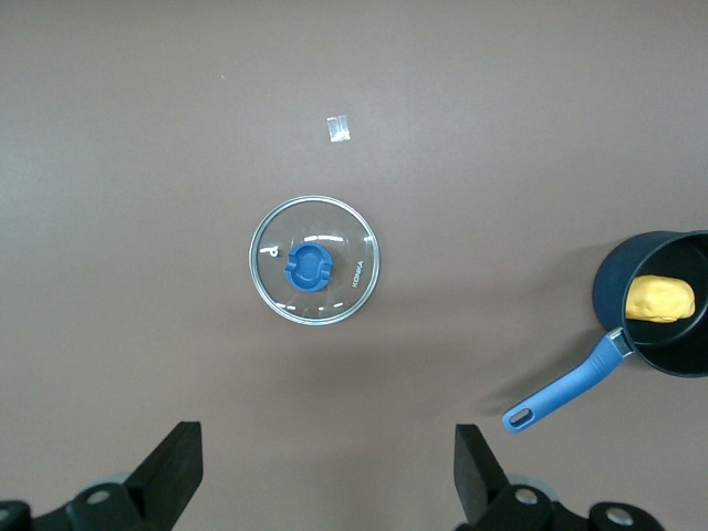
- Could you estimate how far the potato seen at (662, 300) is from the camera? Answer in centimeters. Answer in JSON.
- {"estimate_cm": 51.1}
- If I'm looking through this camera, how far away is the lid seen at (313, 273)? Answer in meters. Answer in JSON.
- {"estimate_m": 0.520}
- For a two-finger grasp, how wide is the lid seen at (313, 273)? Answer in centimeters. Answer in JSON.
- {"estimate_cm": 17.0}
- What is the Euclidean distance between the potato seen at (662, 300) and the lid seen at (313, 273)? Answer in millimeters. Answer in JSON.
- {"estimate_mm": 421}
